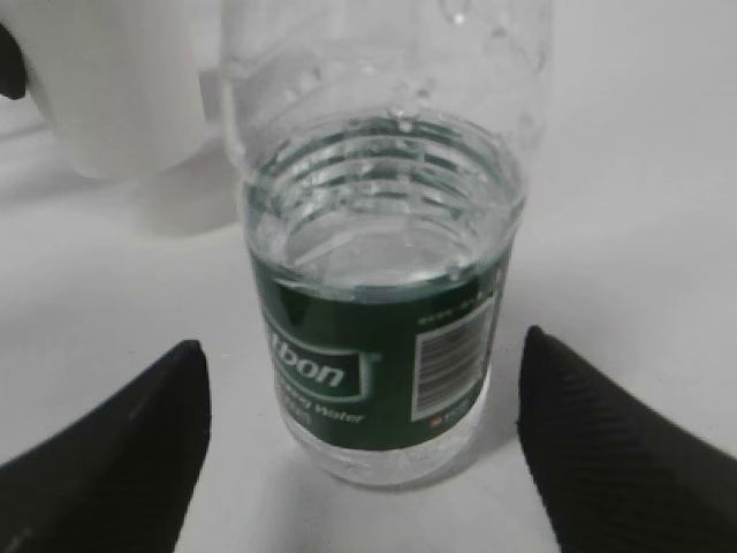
Prompt: what depth is the spot at [711, 281] at
[millimetres] A rough figure will do. Reply in plain English.
Response: 211mm from the camera.

Prompt: As seen in the photo, which lies farther from the camera: the spot at [629, 411] or the spot at [553, 63]? Reply in plain English.
Response: The spot at [553, 63] is the more distant one.

Prompt: Does the spot at [29, 399] appear closer to the camera than the spot at [182, 166] in this picture?
Response: Yes.

Prompt: Which of the two, the spot at [264, 345] or the spot at [531, 516], is further from the camera? Reply in plain English.
Response: The spot at [264, 345], it's more distant.

Prompt: I'd like to know the distance between the spot at [531, 516] and the spot at [553, 63]. [millimetres] A rough figure will do. Reply in plain English.
Response: I'd say 294mm.

Prompt: Straight-line distance, the spot at [182, 166] to the spot at [629, 411]? [millimetres] A rough figure will do. Reply in plain English.
Response: The distance is about 248mm.

Prompt: Could you tell me how far apart the spot at [29, 399] and the spot at [264, 345] really are? [millimetres] A rough figure will do. Reply in plain English.
Response: About 75mm, straight-line.

